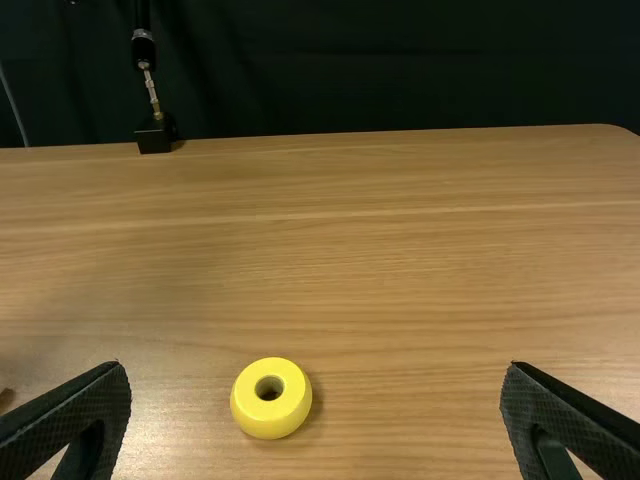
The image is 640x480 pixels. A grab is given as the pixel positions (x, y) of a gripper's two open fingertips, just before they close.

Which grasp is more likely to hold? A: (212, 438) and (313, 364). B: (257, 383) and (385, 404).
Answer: A

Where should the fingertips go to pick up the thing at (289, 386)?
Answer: [[216, 418], [328, 390]]

